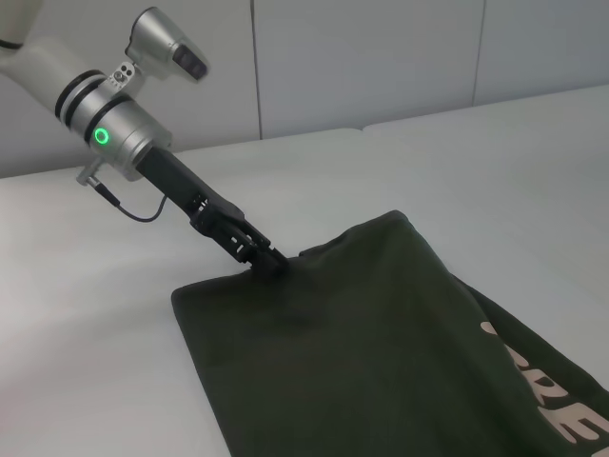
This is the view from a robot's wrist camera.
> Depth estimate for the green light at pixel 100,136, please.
48.1 cm
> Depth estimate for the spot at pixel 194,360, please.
46.3 cm
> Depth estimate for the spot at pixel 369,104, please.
95.4 cm
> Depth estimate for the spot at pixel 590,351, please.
46.1 cm
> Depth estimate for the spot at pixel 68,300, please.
54.2 cm
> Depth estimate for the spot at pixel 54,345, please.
48.7 cm
